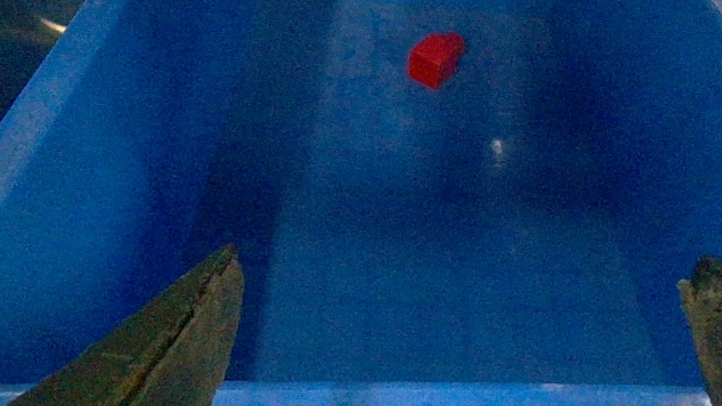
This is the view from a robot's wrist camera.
Question: Would a 17 centimetres advance of the TCP along its approach vector fall short of the red block?
Answer: Yes.

